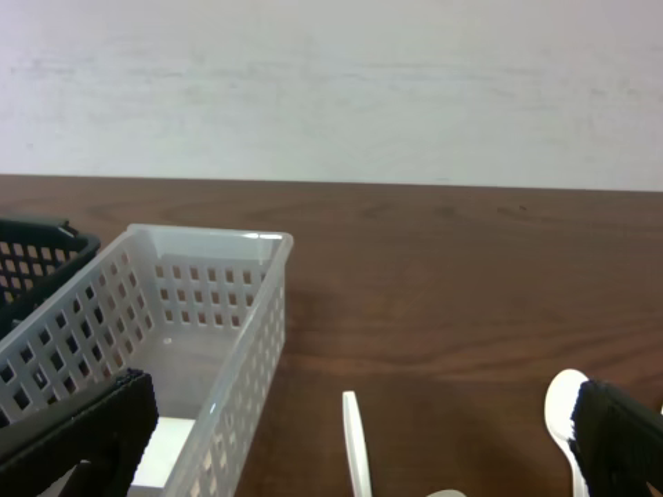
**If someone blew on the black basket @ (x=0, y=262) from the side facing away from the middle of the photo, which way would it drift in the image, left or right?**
right

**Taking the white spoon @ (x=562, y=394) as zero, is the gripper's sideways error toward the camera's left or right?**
left

